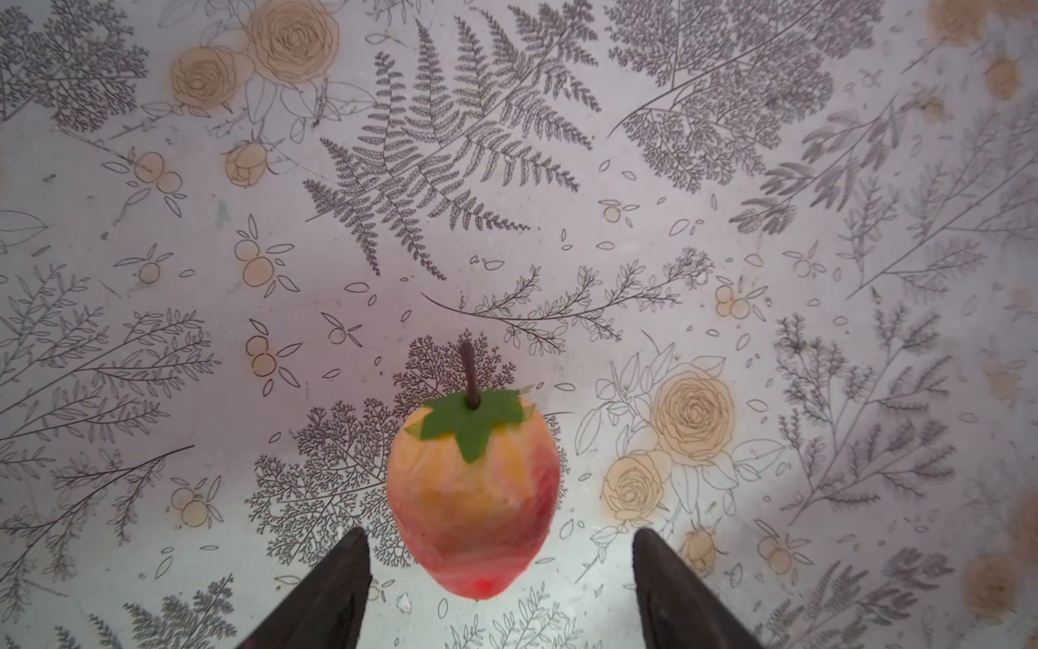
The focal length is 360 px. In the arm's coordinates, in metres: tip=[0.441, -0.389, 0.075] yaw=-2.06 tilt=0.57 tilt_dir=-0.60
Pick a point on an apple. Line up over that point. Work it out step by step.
Apple: pixel (471, 494)
Going straight down, the gripper lands at: (502, 519)
Offset right in the picture ≈ -0.010 m
Offset up in the picture ≈ 0.007 m
Picture right, in the arm's axes = (cos(yaw), sin(yaw)) = (cos(-2.06), sin(-2.06)) = (-0.470, -0.883)
Picture up, in the arm's axes = (-sin(yaw), cos(yaw)) = (0.883, -0.470)
Move = offset right * picture right + offset up * picture up = -0.010 * (-0.470, -0.883) + 0.007 * (0.883, -0.470) = (0.011, 0.006) m
New position = tip + move = (0.441, -0.389) + (0.011, 0.006) = (0.452, -0.383) m
Distance to move = sqrt(0.011^2 + 0.006^2) = 0.013 m
Lined up before the move (within 0.02 m)? 0.013 < 0.02, so yes
